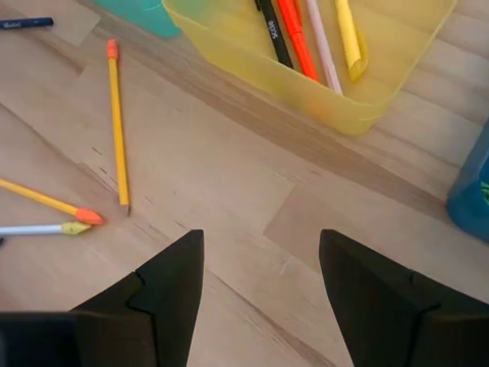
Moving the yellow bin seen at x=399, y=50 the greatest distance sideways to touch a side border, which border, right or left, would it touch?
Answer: left
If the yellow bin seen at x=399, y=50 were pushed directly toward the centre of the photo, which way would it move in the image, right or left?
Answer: left
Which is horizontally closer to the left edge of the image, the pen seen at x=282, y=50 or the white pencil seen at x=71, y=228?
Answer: the white pencil
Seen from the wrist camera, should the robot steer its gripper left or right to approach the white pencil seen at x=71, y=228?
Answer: left
